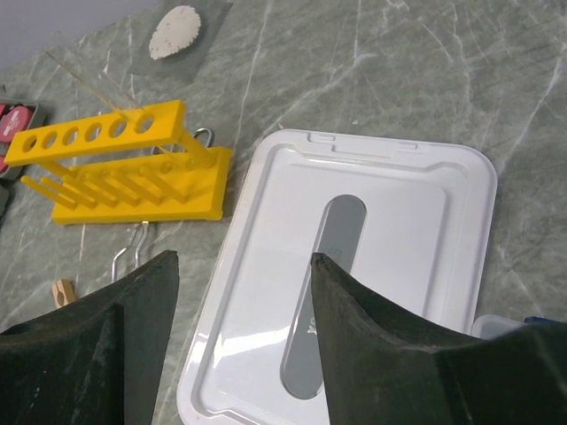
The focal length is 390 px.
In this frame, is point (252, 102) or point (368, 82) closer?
point (368, 82)

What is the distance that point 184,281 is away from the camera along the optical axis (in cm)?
38.3

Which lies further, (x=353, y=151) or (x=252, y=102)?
(x=252, y=102)

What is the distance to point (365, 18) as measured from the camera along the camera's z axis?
16.29 inches

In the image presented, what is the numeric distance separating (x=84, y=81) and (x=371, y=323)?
0.56 metres

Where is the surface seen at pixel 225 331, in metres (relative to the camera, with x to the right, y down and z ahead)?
(-0.052, 0.105, 0.338)

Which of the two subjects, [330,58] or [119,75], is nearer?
[330,58]

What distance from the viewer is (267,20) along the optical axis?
1.509 feet

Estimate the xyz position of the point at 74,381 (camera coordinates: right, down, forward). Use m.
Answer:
(-0.036, 0.029, 0.063)

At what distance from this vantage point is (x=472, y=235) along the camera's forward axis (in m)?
0.30

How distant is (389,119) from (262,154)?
12.5 centimetres

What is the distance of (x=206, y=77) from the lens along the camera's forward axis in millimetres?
462

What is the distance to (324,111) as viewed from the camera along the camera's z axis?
39.4cm

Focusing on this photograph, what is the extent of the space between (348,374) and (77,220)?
1.449 ft

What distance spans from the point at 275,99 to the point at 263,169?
0.09 m

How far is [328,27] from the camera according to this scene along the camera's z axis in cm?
42.6

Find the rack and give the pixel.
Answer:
[123,164]

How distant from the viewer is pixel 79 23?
0.57 m
